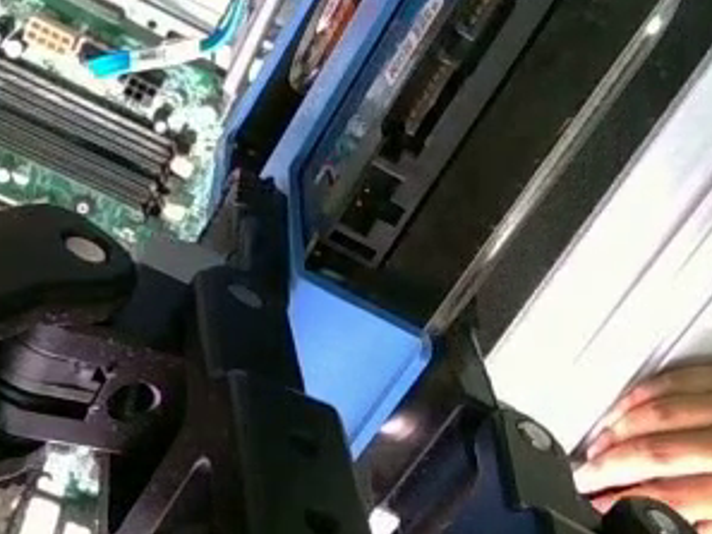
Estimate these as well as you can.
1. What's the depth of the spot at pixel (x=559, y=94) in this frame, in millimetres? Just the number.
137
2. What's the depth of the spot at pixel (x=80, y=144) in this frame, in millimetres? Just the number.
407
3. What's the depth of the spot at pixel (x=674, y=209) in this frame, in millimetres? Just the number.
468
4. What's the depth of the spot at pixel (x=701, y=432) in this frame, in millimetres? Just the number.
477
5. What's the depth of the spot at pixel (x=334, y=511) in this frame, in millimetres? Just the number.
83
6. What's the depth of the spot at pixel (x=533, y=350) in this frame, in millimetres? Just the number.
499
